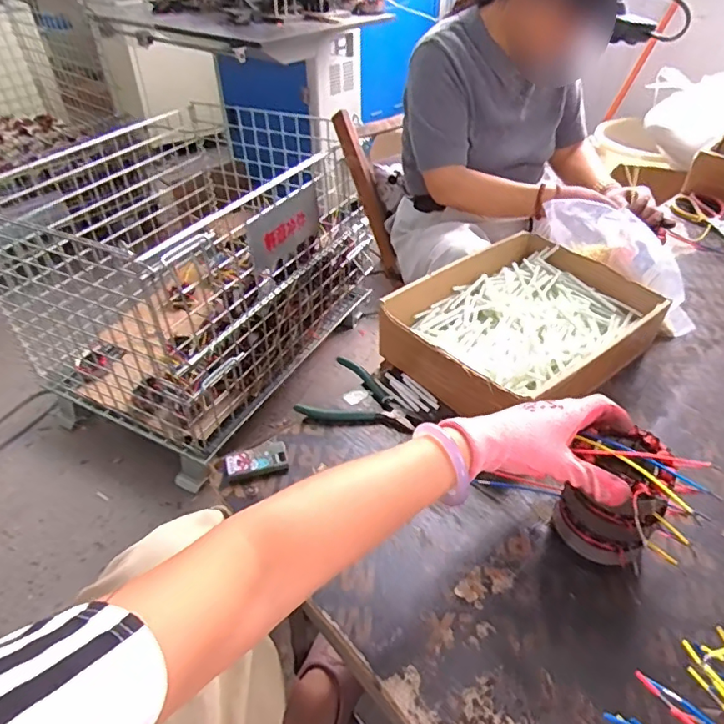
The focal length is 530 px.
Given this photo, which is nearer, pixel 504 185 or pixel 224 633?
pixel 224 633

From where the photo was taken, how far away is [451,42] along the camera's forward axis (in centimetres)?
94.6

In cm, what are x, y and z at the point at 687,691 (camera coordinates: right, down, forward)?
(26.3, 26.6, 42.8)

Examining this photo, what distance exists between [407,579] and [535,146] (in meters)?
0.917

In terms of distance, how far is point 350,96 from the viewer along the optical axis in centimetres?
190.4

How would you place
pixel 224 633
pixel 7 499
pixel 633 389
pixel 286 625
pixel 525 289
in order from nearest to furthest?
1. pixel 224 633
2. pixel 286 625
3. pixel 633 389
4. pixel 525 289
5. pixel 7 499

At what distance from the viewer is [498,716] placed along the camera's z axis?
41.5 cm

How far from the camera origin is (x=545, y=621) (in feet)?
1.535

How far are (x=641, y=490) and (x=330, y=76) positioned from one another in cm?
177.3

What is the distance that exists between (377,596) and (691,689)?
0.263 meters

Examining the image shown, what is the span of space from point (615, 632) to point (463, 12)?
39.14 inches

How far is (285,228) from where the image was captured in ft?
3.812

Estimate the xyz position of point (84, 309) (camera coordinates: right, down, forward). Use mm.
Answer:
(-738, -141, 1409)

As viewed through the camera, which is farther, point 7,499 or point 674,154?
point 674,154

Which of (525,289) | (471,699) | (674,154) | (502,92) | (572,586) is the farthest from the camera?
(674,154)

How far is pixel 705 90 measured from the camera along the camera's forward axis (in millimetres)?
1337

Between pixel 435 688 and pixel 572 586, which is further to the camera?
pixel 572 586

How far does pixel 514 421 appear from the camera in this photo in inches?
17.54

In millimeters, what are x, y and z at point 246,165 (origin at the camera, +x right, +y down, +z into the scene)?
(-340, -577, 1558)

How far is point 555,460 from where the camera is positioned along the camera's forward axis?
0.437 m

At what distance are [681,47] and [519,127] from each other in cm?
105.0

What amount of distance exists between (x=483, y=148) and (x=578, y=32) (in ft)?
0.784

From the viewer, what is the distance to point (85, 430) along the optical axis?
1.383 m
